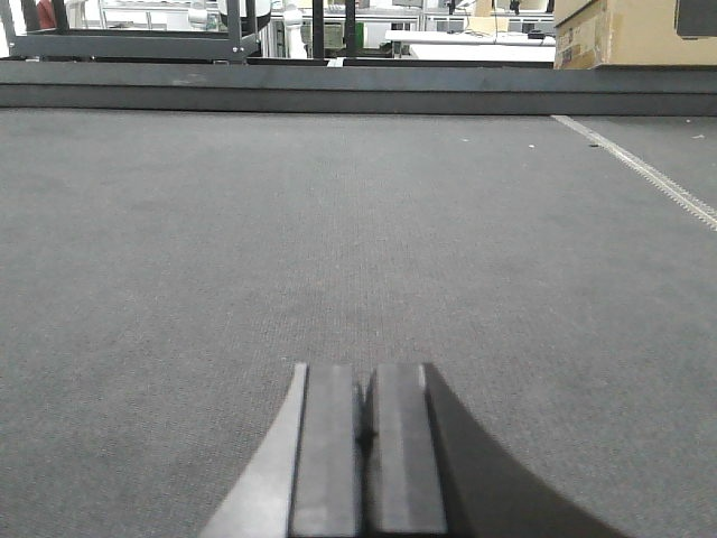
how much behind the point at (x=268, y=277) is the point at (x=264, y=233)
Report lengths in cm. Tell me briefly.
by 7.8 centimeters
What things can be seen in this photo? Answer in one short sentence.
A gripper's closed fingers, a dark grey surface with a pale strip, a dark rail along its far edge, a cardboard box, and some tables and equipment in the background.
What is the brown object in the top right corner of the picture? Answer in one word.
Box
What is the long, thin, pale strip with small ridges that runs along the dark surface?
A zipper or seam
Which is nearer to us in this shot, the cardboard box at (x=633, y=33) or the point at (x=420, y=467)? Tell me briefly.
The point at (x=420, y=467), by the look of it.
